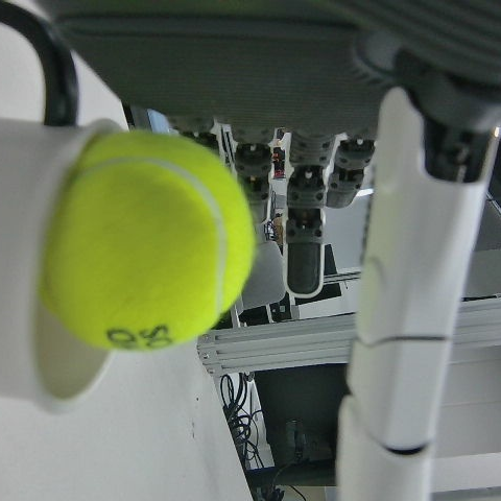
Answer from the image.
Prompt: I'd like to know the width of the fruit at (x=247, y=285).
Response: not found

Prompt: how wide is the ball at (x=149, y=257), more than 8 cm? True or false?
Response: false

